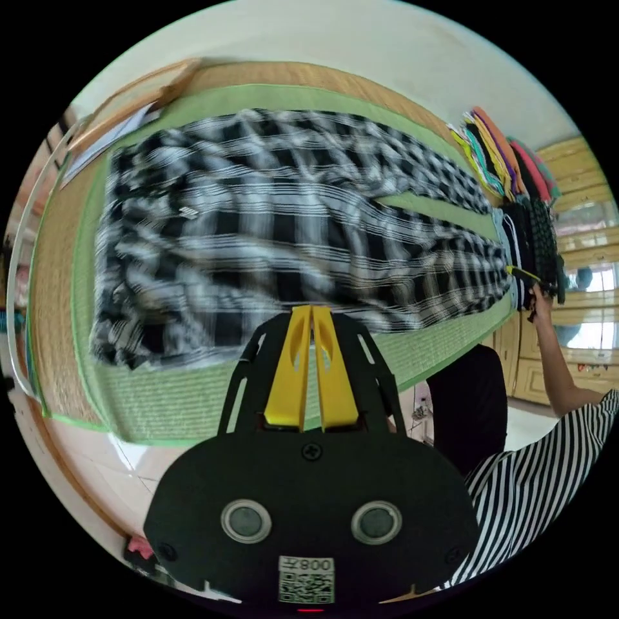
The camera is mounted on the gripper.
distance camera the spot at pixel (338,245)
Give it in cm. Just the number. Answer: 21.5
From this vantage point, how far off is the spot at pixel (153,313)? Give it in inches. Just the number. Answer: 6.2
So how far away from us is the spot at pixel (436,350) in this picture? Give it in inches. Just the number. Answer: 10.0
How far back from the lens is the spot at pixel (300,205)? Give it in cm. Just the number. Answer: 20.7
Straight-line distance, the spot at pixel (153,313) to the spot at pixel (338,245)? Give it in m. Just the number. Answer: 0.234
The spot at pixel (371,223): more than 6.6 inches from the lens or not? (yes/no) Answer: yes
